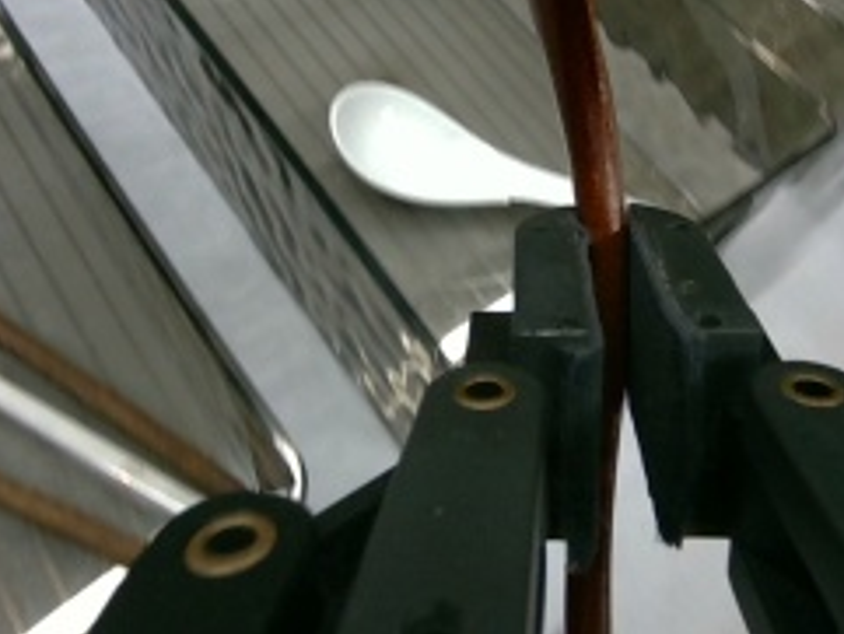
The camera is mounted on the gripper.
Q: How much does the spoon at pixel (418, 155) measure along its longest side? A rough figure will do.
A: I make the spoon at pixel (418, 155) about 7 centimeters.
